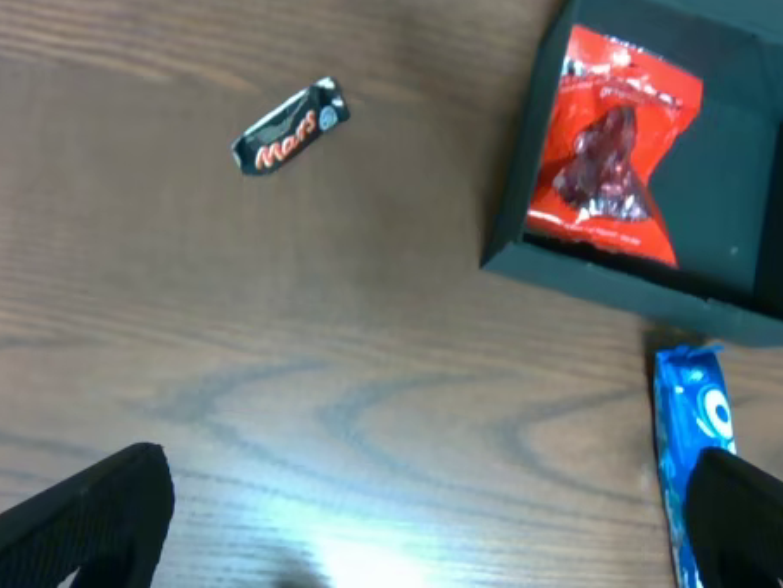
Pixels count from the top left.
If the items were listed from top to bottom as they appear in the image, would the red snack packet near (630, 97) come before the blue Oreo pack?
yes

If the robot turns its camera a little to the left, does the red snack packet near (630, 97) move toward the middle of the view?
no

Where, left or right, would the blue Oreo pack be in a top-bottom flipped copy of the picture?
right

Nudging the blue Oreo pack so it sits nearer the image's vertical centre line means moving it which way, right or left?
left

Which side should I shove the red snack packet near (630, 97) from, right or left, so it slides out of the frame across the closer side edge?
left

